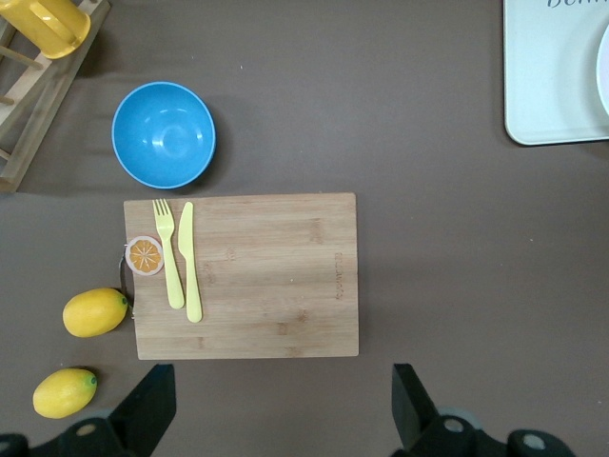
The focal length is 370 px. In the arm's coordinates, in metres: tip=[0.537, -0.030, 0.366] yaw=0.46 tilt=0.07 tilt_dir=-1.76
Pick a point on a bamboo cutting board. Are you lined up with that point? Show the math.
Bamboo cutting board: at (276, 254)
Where the gripper would land: (311, 240)
Offset right in the picture ≈ -0.050 m
Offset up in the picture ≈ -0.020 m
Picture right, in the arm's axes = (cos(yaw), sin(yaw)) = (cos(0.46), sin(0.46)) = (0.896, 0.444)
Picture up, in the arm's axes = (-sin(yaw), cos(yaw)) = (-0.444, 0.896)
Move = offset right * picture right + offset up * picture up = -0.050 * (0.896, 0.444) + (-0.020) * (-0.444, 0.896) = (-0.036, -0.040) m
Goal = tip + move = (0.537, -0.030) + (-0.036, -0.040) = (0.501, -0.070) m
Distance to move = sqrt((-0.036)^2 + (-0.040)^2) = 0.054 m
Lined up (within 0.02 m)? 0.054 >= 0.02, so no
